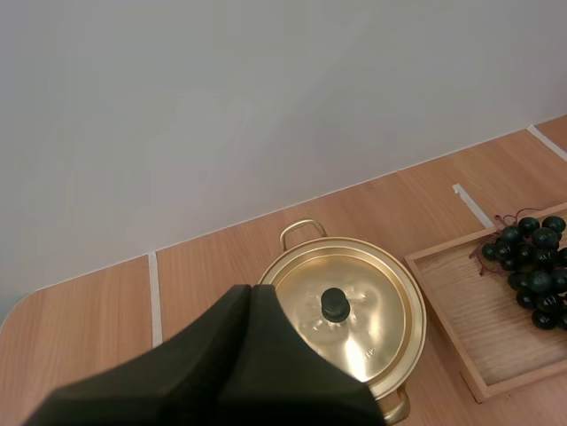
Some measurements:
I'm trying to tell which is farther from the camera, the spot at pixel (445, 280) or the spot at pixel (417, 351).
The spot at pixel (445, 280)
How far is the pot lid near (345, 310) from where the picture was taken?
~327 mm
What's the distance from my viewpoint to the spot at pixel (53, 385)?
~410 mm
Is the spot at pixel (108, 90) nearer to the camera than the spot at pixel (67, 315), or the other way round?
The spot at pixel (108, 90)
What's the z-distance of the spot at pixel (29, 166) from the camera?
~353 mm
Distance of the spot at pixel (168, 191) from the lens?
~433 mm
